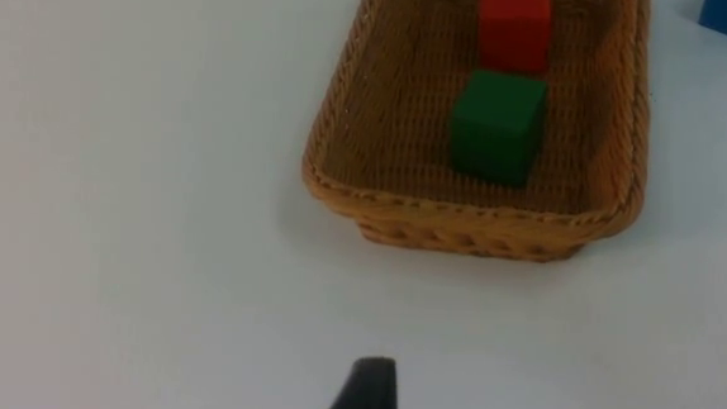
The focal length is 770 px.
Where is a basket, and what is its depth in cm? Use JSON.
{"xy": [376, 151], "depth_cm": 52.1}
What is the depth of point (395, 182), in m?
0.506
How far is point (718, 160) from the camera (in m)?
0.522
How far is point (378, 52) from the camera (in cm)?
53.8
